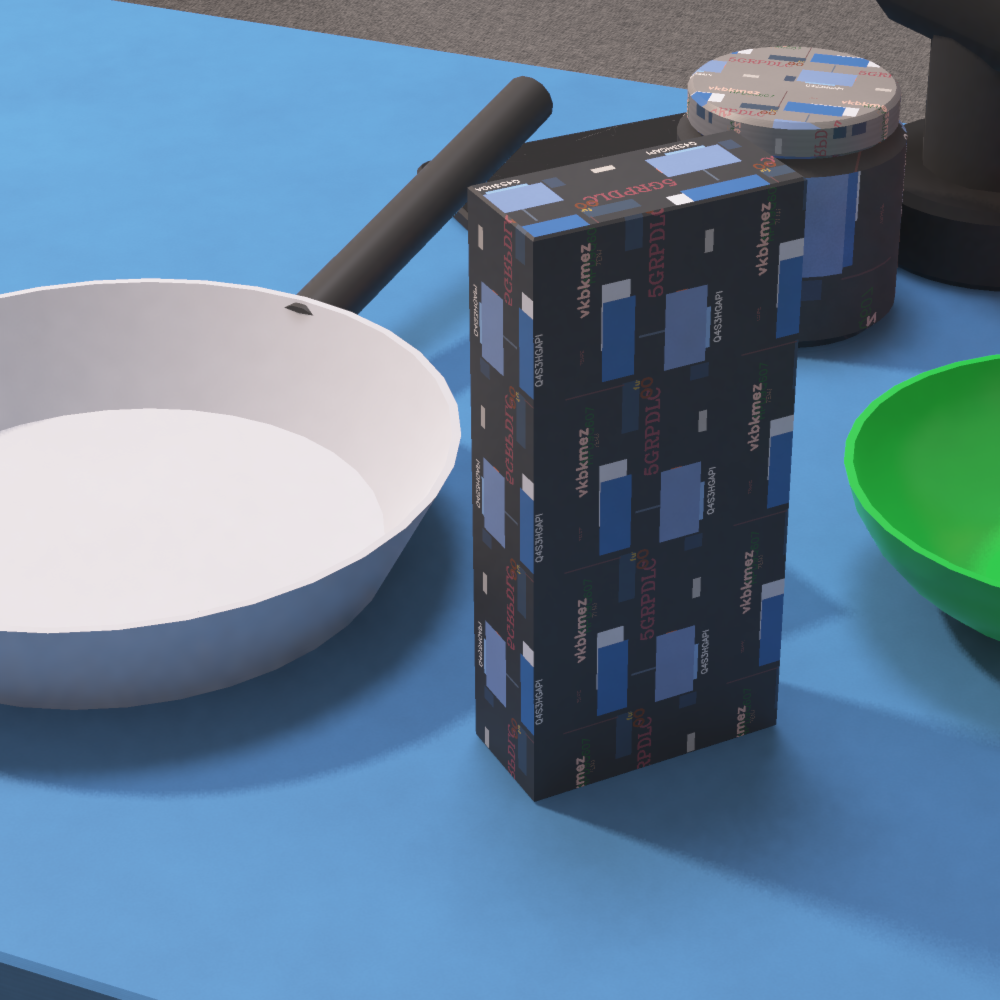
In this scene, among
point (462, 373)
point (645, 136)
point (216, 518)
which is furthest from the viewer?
point (645, 136)

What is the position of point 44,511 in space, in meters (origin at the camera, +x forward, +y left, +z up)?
(0.917, 0.160, -0.004)

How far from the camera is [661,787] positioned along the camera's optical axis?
0.784m

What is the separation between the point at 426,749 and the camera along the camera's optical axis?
2.631 feet

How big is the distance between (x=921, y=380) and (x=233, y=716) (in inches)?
10.55

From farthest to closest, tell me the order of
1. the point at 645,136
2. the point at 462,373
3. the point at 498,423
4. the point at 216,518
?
the point at 645,136 → the point at 462,373 → the point at 216,518 → the point at 498,423

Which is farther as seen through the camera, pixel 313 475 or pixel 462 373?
pixel 462 373

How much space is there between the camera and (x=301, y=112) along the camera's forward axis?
1.239 m

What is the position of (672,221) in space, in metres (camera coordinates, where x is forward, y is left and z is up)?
(0.701, -0.046, 0.075)

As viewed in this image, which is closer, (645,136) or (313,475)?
(313,475)

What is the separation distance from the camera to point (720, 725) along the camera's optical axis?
799mm

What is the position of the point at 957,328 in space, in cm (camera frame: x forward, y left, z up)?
(104.1, -18.2, 6.8)

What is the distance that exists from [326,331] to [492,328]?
0.247 meters

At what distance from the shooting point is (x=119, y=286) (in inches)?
38.59

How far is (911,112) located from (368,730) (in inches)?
90.55

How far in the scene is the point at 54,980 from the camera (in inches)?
28.19

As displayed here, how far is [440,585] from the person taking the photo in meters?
0.882

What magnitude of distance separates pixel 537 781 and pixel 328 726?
76 millimetres

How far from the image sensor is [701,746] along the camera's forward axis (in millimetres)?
799

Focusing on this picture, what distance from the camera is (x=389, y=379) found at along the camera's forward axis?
0.936 metres

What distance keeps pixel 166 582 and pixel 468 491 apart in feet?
0.394

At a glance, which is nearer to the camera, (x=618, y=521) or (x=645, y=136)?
(x=618, y=521)

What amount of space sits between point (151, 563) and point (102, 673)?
0.092 meters
